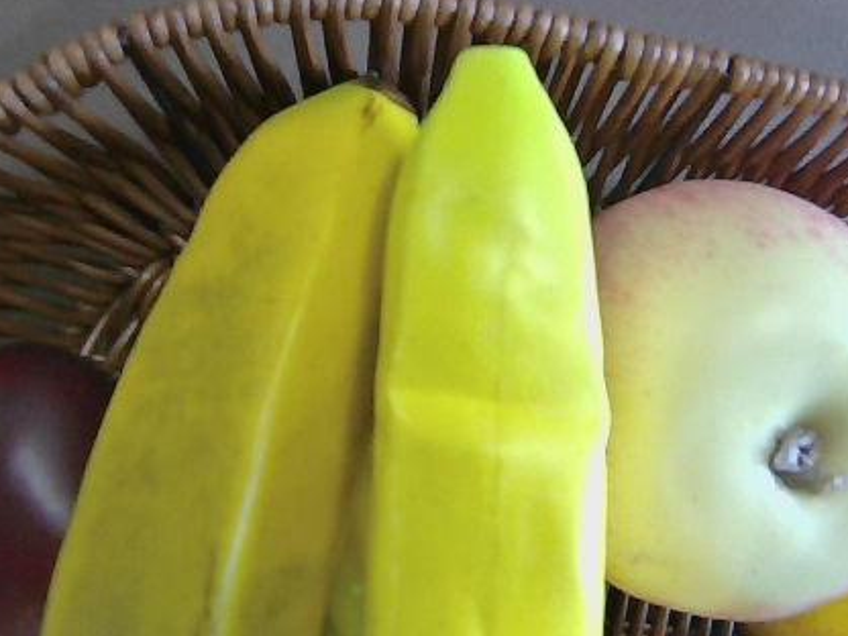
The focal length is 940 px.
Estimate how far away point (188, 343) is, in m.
0.143
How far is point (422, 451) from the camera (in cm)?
12.3
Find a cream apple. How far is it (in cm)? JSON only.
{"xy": [779, 380], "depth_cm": 15.0}
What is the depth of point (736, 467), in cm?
15.0
